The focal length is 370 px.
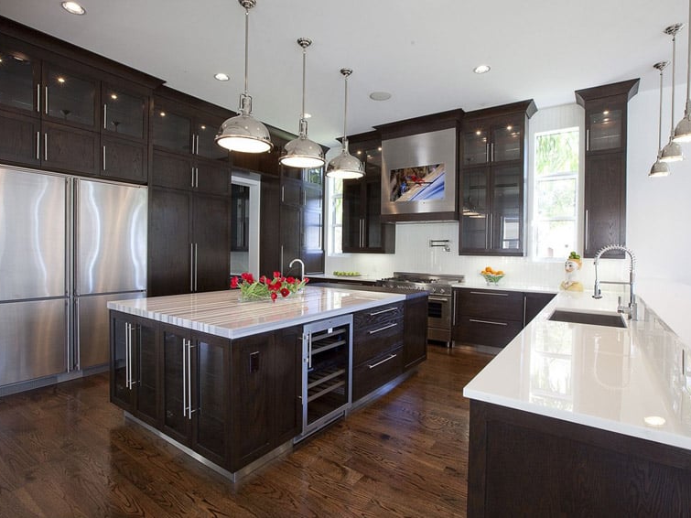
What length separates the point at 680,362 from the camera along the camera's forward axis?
1.13m

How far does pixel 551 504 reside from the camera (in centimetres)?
109

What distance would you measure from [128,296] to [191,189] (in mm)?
1440

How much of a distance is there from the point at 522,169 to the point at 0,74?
5310 mm

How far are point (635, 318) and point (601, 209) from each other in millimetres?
2525

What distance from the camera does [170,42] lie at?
131 inches

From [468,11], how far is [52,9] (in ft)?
10.5

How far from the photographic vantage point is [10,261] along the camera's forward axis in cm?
312

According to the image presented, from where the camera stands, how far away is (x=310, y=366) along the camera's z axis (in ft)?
7.88

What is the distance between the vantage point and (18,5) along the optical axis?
2823 mm

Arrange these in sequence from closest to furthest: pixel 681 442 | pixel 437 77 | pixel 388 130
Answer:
pixel 681 442
pixel 437 77
pixel 388 130

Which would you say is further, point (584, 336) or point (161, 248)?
point (161, 248)

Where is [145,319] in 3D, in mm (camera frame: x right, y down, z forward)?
(-1271, 388, 2361)

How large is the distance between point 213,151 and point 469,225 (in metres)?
3.51

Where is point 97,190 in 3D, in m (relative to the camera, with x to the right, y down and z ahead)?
(-2.44, -0.67, 3.64)

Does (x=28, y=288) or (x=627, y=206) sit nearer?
(x=28, y=288)

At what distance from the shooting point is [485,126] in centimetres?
485

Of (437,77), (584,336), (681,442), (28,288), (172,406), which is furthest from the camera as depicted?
(437,77)

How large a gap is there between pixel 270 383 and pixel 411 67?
10.7 feet

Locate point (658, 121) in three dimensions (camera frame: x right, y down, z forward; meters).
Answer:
(3.46, -1.52, 4.09)

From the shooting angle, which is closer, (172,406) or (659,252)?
(172,406)

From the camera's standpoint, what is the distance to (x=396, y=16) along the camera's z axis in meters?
2.89

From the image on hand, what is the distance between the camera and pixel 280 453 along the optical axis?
227 centimetres
